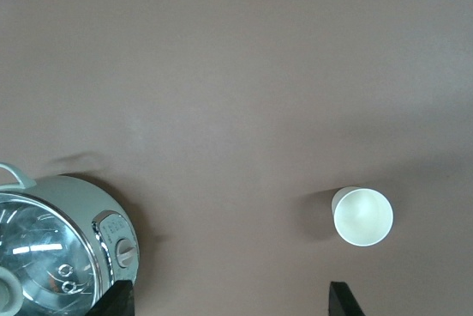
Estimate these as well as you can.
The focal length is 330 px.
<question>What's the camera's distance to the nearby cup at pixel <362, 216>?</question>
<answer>46.0 cm.</answer>
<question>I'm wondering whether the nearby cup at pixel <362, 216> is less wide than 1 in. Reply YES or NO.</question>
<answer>NO</answer>
